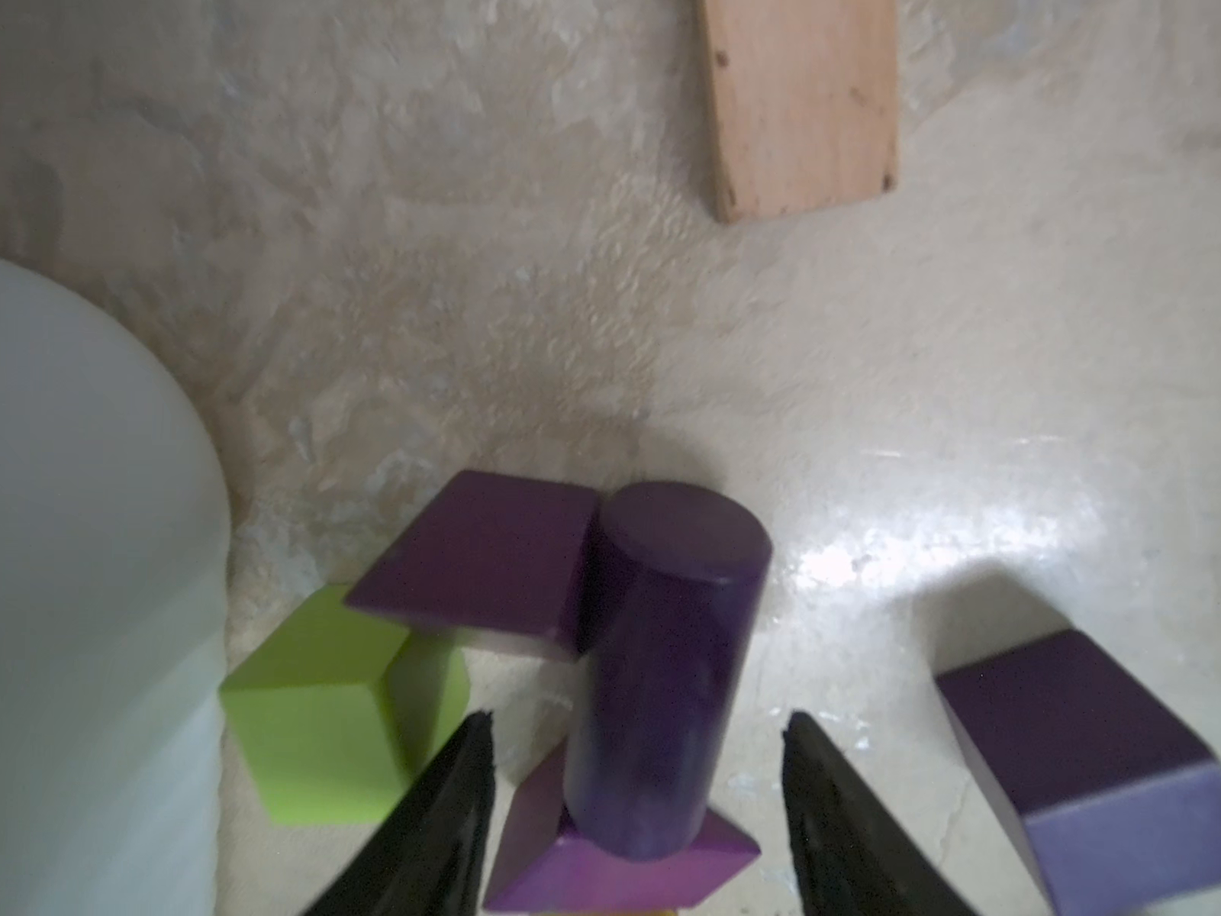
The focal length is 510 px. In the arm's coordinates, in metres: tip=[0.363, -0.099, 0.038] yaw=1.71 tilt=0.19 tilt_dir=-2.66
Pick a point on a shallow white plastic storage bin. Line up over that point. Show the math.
Shallow white plastic storage bin: at (52, 556)
Going straight down, the gripper lands at: (641, 734)
Gap right in the picture: about -0.077 m
Gap up in the picture: about 0.043 m
Picture right, in the arm's axes = (cos(yaw), sin(yaw)) = (cos(1.71), sin(1.71)) = (-0.139, 0.990)
Picture up, in the arm's axes = (-sin(yaw), cos(yaw)) = (-0.990, -0.139)
Move = gap right * picture right + gap up * picture up = -0.077 * (-0.139, 0.990) + 0.043 * (-0.990, -0.139) = (-0.032, -0.082) m
Goal = tip + move = (0.363, -0.099) + (-0.032, -0.082) = (0.331, -0.181) m
Distance to move = sqrt((-0.032)^2 + (-0.082)^2) = 0.088 m
Already lined up (within 0.02 m)? 0.088 >= 0.02, so no
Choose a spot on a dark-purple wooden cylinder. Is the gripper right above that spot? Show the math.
Dark-purple wooden cylinder: at (662, 675)
Going straight down, the gripper lands at: (641, 734)
Gap right in the picture: about 0.005 m
Gap up in the picture: about 0.020 m
Picture right, in the arm's axes = (cos(yaw), sin(yaw)) = (cos(1.71), sin(1.71)) = (-0.139, 0.990)
Picture up, in the arm's axes = (-sin(yaw), cos(yaw)) = (-0.990, -0.139)
Move = gap right * picture right + gap up * picture up = 0.005 * (-0.139, 0.990) + 0.020 * (-0.990, -0.139) = (-0.020, 0.002) m
Goal = tip + move = (0.363, -0.099) + (-0.020, 0.002) = (0.343, -0.097) m
Distance to move = sqrt((-0.020)^2 + 0.002^2) = 0.02010 m
Lined up (within 0.02 m)? 0.02010 >= 0.02, so no
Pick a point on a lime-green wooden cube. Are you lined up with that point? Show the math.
Lime-green wooden cube: at (313, 730)
Going straight down, the gripper lands at: (641, 734)
Gap right in the picture: about -0.056 m
Gap up in the picture: about 0.006 m
Picture right, in the arm's axes = (cos(yaw), sin(yaw)) = (cos(1.71), sin(1.71)) = (-0.139, 0.990)
Picture up, in the arm's axes = (-sin(yaw), cos(yaw)) = (-0.990, -0.139)
Move = gap right * picture right + gap up * picture up = -0.056 * (-0.139, 0.990) + 0.006 * (-0.990, -0.139) = (0.002, -0.056) m
Goal = tip + move = (0.363, -0.099) + (0.002, -0.056) = (0.365, -0.155) m
Distance to move = sqrt(0.002^2 + (-0.056)^2) = 0.056 m
Lined up (within 0.02 m)? 0.056 >= 0.02, so no
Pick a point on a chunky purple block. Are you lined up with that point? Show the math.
Chunky purple block: at (1080, 754)
Going straight down, the gripper lands at: (641, 734)
Gap right in the picture: about 0.076 m
Gap up in the picture: about 0.002 m
Picture right, in the arm's axes = (cos(yaw), sin(yaw)) = (cos(1.71), sin(1.71)) = (-0.139, 0.990)
Picture up, in the arm's axes = (-sin(yaw), cos(yaw)) = (-0.990, -0.139)
Move = gap right * picture right + gap up * picture up = 0.076 * (-0.139, 0.990) + 0.002 * (-0.990, -0.139) = (-0.013, 0.075) m
Goal = tip + move = (0.363, -0.099) + (-0.013, 0.075) = (0.350, -0.024) m
Distance to move = sqrt((-0.013)^2 + 0.075^2) = 0.076 m
Lined up (within 0.02 m)? 0.076 >= 0.02, so no
